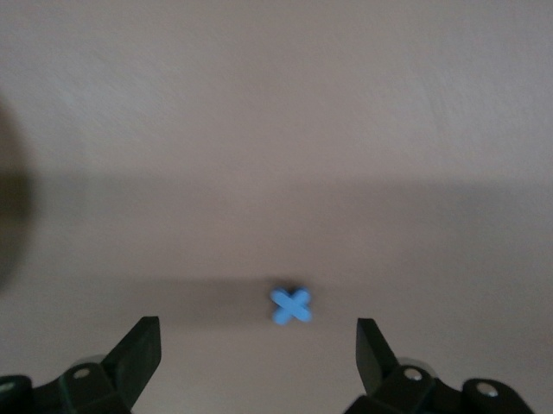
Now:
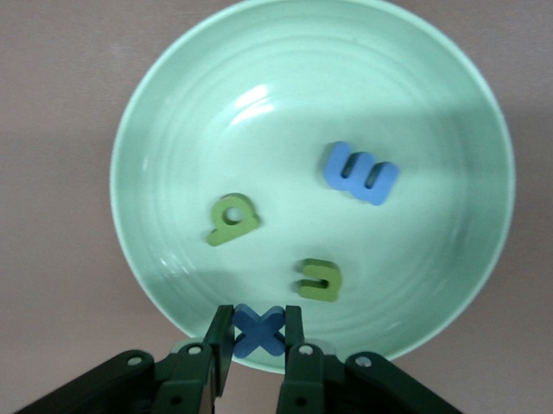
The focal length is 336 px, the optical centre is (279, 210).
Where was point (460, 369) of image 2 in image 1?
[42, 351]
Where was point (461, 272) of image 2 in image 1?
out of view
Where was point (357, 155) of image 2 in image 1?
out of view
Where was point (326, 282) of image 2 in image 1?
out of view
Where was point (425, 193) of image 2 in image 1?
out of view
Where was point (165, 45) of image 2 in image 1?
out of view
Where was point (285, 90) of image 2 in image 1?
out of view
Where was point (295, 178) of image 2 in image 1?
out of view
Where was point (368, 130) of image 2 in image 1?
out of view
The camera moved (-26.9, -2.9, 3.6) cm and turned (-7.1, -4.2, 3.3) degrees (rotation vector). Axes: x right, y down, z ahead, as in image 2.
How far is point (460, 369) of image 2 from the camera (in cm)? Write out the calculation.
In image 1: (42, 351)
Lens distortion: small
Corrected for the turn = (42, 351) rotated by (7.1, 4.2, -3.3) degrees = (93, 311)
Disparity in x = 93 - 460 = -367 px
Pixels from centre = 93 - 279 = -186 px
Depth = (focal length · move right - pixels from centre · move ahead) / disparity = (336 · (-26.9) - (-186) · 3.6) / (-367) = (-9038.4 - (-669.6)) / (-367) = -8368.8 / (-367) = 22.8 cm
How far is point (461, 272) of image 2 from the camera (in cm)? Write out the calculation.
In image 1: out of view, so can't triangulate
Depth ≈ 17.8 cm
